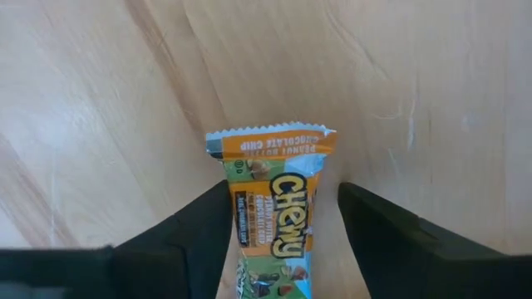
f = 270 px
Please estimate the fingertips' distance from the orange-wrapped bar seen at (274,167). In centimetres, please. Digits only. 3
